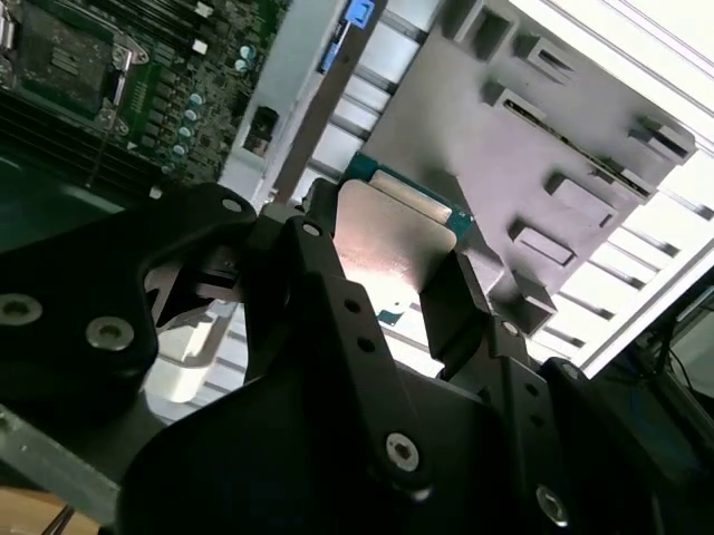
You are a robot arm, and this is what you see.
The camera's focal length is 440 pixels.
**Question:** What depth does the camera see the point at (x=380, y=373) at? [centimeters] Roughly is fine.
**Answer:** 8 centimeters

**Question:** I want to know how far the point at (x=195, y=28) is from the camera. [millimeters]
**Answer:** 292 millimeters

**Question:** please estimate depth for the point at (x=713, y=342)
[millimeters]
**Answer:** 1263 millimeters

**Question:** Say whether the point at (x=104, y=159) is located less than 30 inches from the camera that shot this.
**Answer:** yes

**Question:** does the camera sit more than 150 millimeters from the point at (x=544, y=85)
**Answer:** yes

